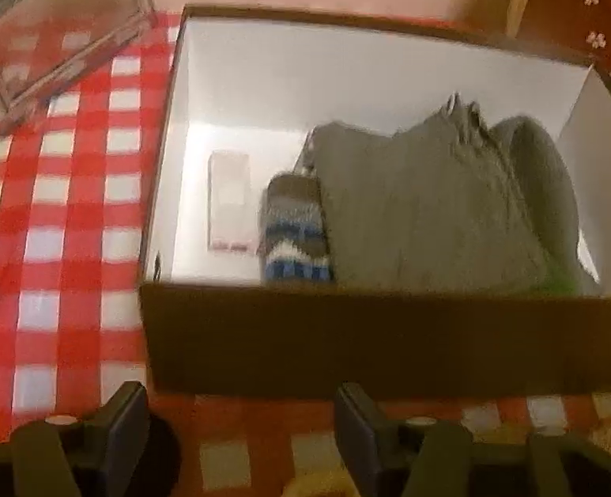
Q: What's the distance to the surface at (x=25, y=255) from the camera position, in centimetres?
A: 37.4 cm
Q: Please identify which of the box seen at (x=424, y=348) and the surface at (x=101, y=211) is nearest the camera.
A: The box seen at (x=424, y=348)
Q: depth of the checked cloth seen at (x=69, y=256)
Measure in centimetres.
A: 38.1 cm
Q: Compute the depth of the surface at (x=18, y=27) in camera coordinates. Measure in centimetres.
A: 42.0 cm
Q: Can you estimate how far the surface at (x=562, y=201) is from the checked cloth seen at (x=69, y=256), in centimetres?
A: 34.7 cm
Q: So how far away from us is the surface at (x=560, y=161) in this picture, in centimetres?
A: 40.6 cm
